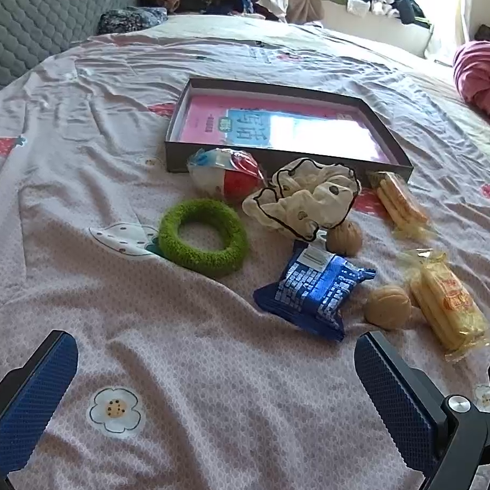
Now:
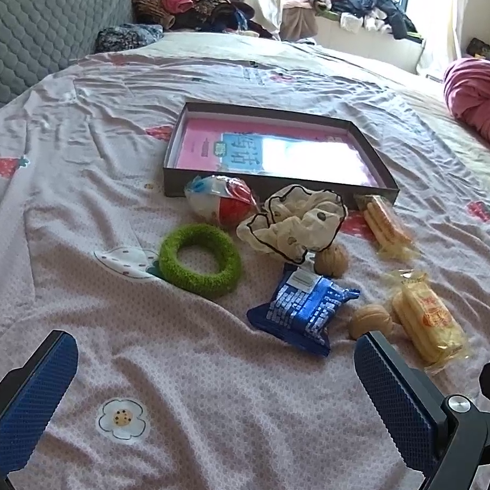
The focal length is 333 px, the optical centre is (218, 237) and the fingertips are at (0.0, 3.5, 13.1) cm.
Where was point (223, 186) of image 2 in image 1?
[228, 158]
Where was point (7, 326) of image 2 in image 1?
out of view
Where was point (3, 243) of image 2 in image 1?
out of view
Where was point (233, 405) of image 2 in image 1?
[238, 396]
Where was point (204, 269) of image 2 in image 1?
[208, 246]
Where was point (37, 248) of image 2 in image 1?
[30, 226]
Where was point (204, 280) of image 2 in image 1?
[207, 258]
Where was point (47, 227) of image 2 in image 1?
[41, 205]
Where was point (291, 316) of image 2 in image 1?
[302, 296]
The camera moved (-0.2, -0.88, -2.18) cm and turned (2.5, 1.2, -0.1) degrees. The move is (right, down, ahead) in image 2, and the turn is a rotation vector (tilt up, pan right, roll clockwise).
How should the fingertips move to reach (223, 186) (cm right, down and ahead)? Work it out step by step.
Match in image 1: (228, 158)
Lens distortion: small
Corrected for the turn = (228, 158) rotated by (-2.5, -1.2, 0.1) degrees = (221, 173)
Disparity in y = 173 - 186 = -13 px
Pixels from centre = 173 - 237 = -64 px
Depth = (focal length · move down - pixels from centre · move ahead) / disparity = (333 · (-0.88) - (-64) · (-2.18)) / (-13) = (-293.04 - 139.52) / (-13) = -432.56 / (-13) = 33.3 cm
Right of the camera = (x - centre x) · depth / focal length = (223 - 218) · 33.3 / 333 = 0.5 cm
Down from the camera = (y - centre y) · depth / focal length = (186 - 237) · 33.3 / 333 = -5.1 cm
Offset = (right, down, depth) - fingertips = (0.5, -5.1, 33.3) - (0.0, 3.5, 13.1) = (0.5, -8.6, 20.2) cm
Is that point where the fingertips would close? no
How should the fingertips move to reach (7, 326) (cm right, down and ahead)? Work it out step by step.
Match in image 1: out of view, so can't triangulate
Estimated depth ≈ 21.7 cm
Right of the camera ≈ -16.6 cm
Down from the camera ≈ 7.0 cm
Offset = (right, down, depth) - fingertips = (-16.6, 7.0, 21.7) - (0.0, 3.5, 13.1) = (-16.6, 3.5, 8.6) cm
Is that point where the fingertips would close? no
